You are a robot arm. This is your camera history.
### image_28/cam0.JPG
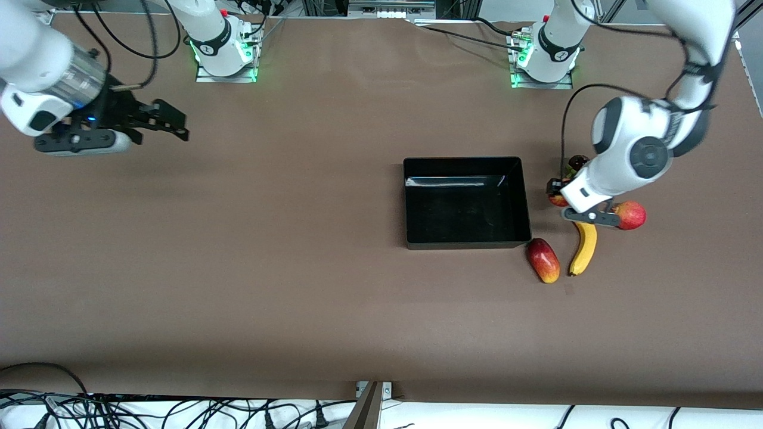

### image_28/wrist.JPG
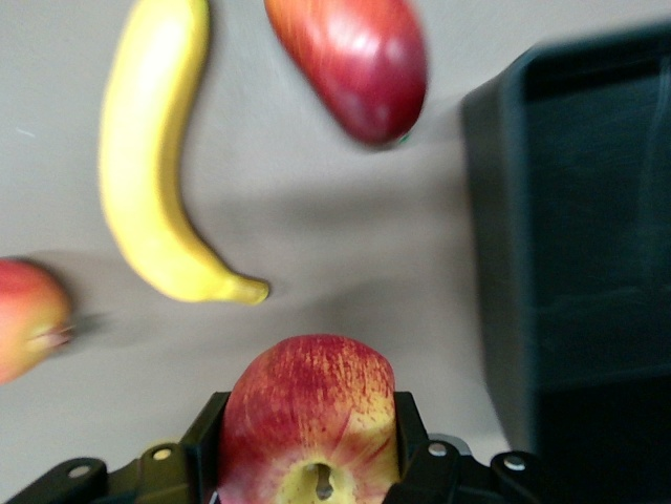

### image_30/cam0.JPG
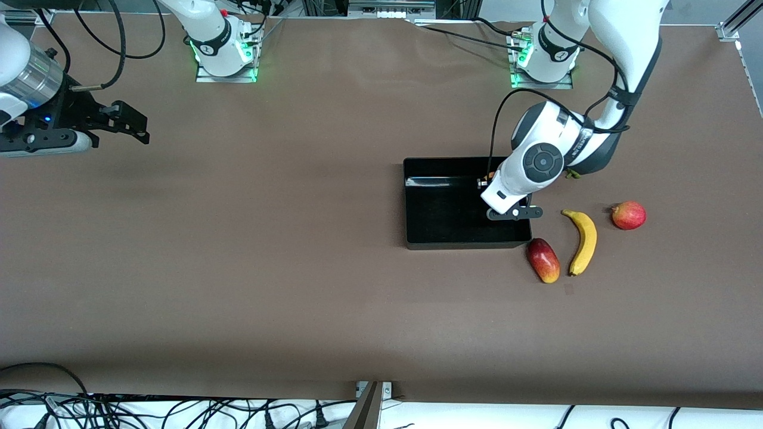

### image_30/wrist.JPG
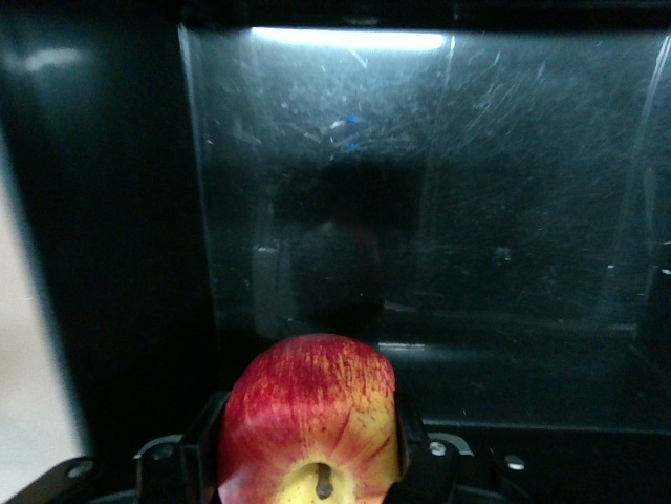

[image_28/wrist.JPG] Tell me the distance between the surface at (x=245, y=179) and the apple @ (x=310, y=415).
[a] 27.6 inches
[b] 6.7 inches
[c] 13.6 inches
b

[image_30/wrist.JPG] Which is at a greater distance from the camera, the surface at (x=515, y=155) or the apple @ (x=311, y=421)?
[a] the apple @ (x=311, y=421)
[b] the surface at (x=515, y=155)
b

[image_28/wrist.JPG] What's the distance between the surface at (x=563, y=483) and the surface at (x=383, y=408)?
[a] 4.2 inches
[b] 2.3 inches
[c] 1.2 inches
b

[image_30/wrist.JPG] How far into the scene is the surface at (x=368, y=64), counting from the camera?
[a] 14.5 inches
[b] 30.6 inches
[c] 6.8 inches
c

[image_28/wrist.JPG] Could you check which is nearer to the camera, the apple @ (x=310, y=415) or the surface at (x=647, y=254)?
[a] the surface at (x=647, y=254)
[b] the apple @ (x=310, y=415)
b

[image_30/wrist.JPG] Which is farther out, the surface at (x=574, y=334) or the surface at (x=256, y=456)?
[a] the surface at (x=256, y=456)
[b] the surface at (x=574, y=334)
b

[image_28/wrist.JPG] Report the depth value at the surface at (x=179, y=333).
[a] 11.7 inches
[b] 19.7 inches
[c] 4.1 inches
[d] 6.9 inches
a

